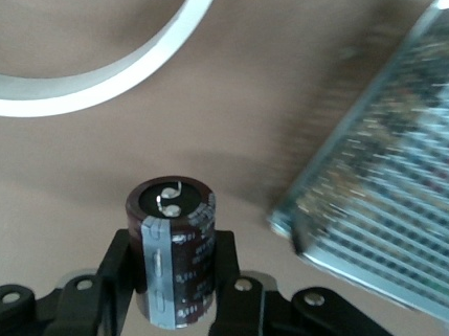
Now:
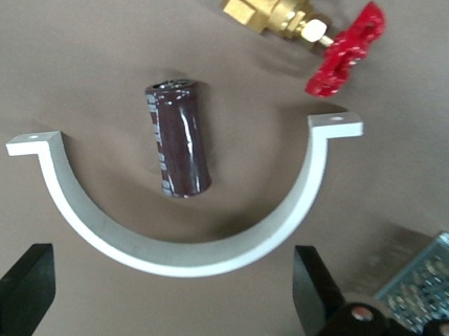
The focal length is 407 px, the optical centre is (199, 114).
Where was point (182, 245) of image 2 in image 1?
[61, 78]
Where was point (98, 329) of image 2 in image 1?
out of view
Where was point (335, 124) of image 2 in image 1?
out of view
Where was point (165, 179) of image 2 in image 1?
out of view
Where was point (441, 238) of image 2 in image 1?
[444, 0]
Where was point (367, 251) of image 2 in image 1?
[336, 43]
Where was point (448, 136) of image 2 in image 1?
out of view
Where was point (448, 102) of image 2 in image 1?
out of view
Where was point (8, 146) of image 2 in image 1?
out of view
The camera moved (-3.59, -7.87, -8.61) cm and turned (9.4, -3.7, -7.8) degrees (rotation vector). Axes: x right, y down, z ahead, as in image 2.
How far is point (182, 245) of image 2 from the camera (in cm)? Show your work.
In image 1: (61, 78)
Lens distortion: small
Corrected for the turn = (61, 78) rotated by (-9.4, 3.7, 7.8) degrees = (92, 129)
Parallax in y = 129 - 245 = -116 px
Pixels from centre = 129 - 114 = 15 px
Depth = (focal length * move down - pixels from centre * move ahead) / parallax = (407 * (-7.87) - 15 * (-8.61)) / (-116) = (-3203.09 - (-129.15)) / (-116) = -3073.94 / (-116) = 26.5 cm
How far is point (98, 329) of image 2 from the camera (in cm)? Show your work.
In image 1: out of view, so can't triangulate
Depth by eye ≈ 28.7 cm
